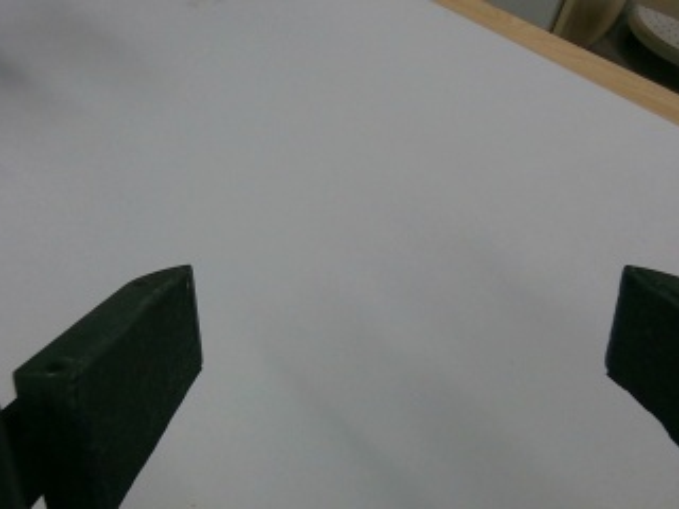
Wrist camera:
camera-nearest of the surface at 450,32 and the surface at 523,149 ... the surface at 523,149
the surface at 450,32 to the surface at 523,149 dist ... 6.1 inches
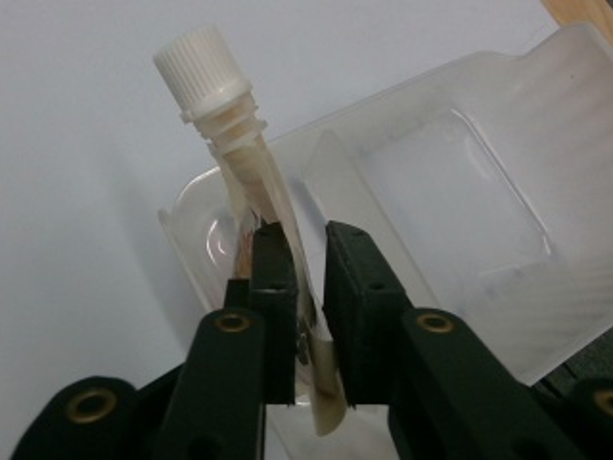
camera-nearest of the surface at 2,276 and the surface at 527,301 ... the surface at 2,276
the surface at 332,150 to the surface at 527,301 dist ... 6.2 inches
